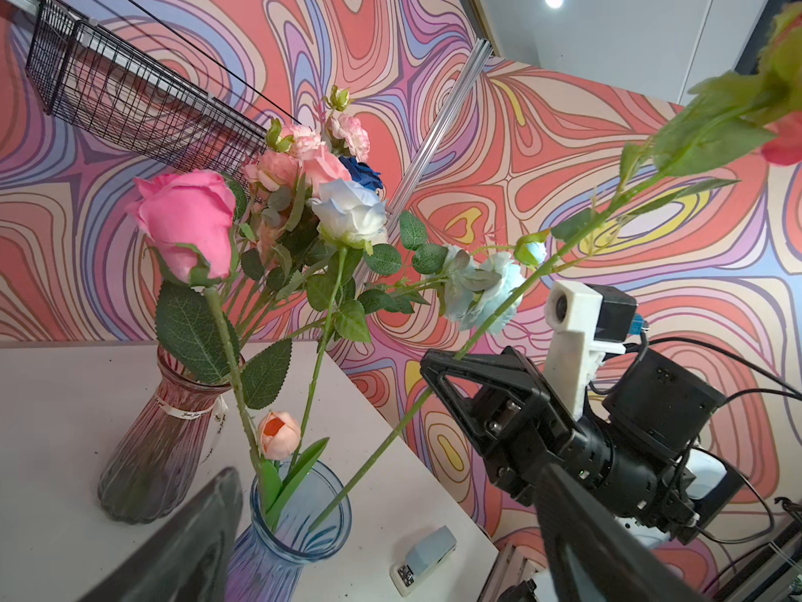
From the viewpoint of this photo, the green stem near (x=211, y=293) is 19.8 centimeters away.
Side to side, the width of the pale blue-white rose near (x=348, y=207) is about 6.5 centimeters.
The peach tulip bud near (x=277, y=427) is approximately 3.0 centimeters in width.
Measured from the camera, the pale blue-white rose near (x=348, y=207) is 30.3 centimeters away.
